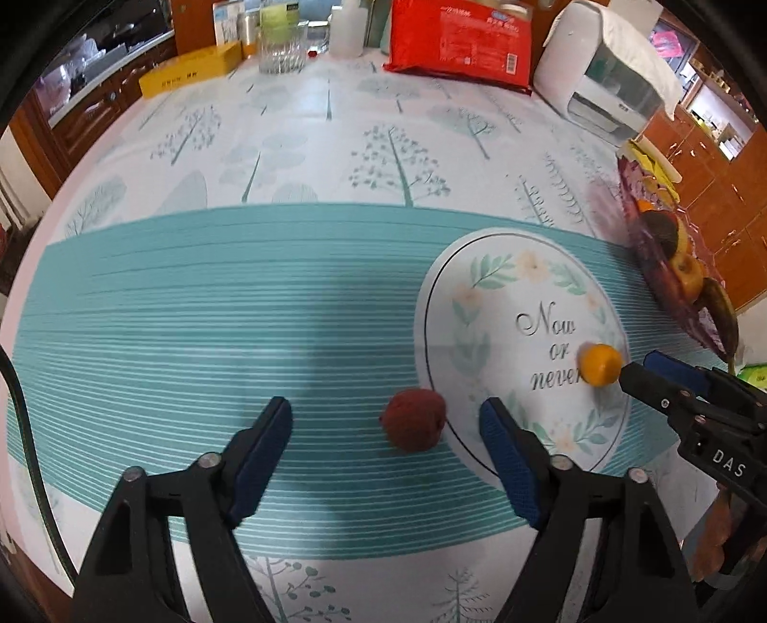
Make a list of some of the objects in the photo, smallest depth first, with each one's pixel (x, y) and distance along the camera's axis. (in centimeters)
- dark red round fruit: [414, 420]; 12.6 cm
- small orange fruit: [600, 364]; 15.8 cm

